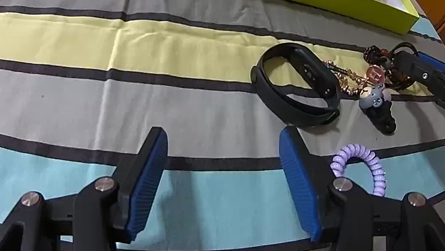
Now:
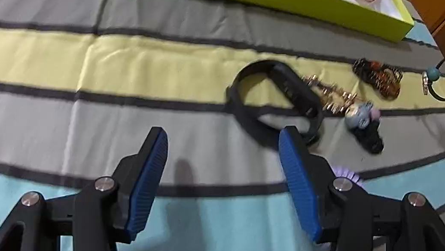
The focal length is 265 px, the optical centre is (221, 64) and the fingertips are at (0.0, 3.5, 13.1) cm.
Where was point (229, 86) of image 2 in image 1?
[254, 67]
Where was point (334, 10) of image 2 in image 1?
[345, 2]
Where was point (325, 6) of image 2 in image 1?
out of view
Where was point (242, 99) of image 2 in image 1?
[266, 79]
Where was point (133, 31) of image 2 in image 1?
[161, 16]
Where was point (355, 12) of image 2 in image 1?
[364, 4]
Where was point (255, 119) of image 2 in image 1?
[280, 97]
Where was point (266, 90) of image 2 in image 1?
[287, 71]
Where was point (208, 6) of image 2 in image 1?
out of view
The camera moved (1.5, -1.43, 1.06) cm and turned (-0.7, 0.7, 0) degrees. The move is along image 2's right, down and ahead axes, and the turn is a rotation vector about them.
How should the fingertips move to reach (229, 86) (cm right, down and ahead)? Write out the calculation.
Match in image 1: (254, 67)
Lens distortion: small
Without the rotation = (254, 67) rotated by (0.7, -0.7, 0) degrees = (251, 64)
Disparity in x = 251 - 229 = 22 px
Pixels from centre = 251 - 221 = 30 px
Depth = (focal length · move right - pixels from centre · move ahead) / disparity = (265 · 1.5 - 30 · 1.06) / 22 = (397.5 - 31.8) / 22 = 365.7 / 22 = 16.6 cm
Right of the camera = (x - centre x) · depth / focal length = (229 - 221) · 16.6 / 265 = 0.5 cm
Down from the camera = (y - centre y) · depth / focal length = (86 - 64) · 16.6 / 265 = 1.4 cm
From the fingertips = (right, down, depth) - fingertips = (0.5, 1.4, 16.6) - (0.0, 3.5, 13.1) = (0.5, -2.1, 3.5) cm
Would closing now pinch that exact spot? no
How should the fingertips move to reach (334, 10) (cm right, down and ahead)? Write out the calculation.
Match in image 1: (345, 2)
Lens distortion: too large to triangulate
Depth ≈ 23.1 cm
Right of the camera ≈ 10.6 cm
Down from the camera ≈ -5.1 cm
From the fingertips = (right, down, depth) - fingertips = (10.6, -5.1, 23.1) - (0.0, 3.5, 13.1) = (10.6, -8.6, 10.0) cm
Would closing now pinch that exact spot? no
